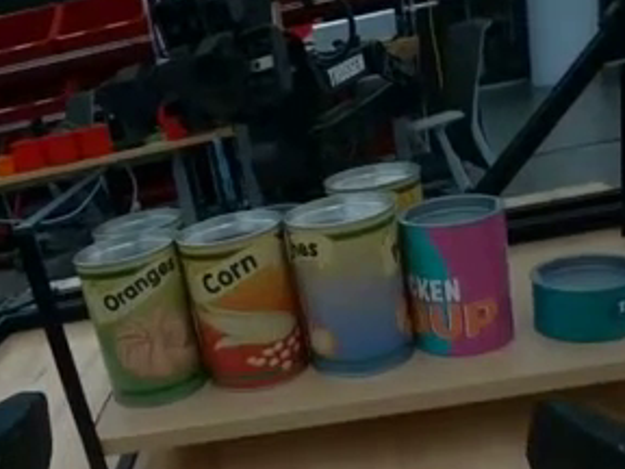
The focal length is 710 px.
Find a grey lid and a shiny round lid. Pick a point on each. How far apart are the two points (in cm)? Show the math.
Grey lid: at (341, 209), depth ≈ 43.2 cm
Shiny round lid: at (116, 250), depth ≈ 45.0 cm
Offset across the image ≈ 14.4 cm
Depth offset = 45.0 - 43.2 = 1.8 cm
Distance = √(offset across the image² + depth offset²) = √(14.4² + 1.8²) = 14.5 cm
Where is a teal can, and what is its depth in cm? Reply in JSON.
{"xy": [589, 285], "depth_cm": 41.0}
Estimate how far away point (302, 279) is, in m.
0.425
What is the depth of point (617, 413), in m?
0.415
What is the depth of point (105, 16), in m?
3.824
